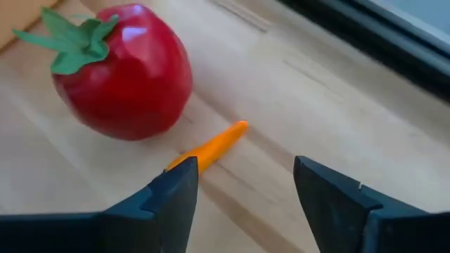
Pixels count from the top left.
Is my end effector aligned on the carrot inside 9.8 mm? no
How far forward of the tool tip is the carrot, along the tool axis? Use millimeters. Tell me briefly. 27 mm from the fingertips.
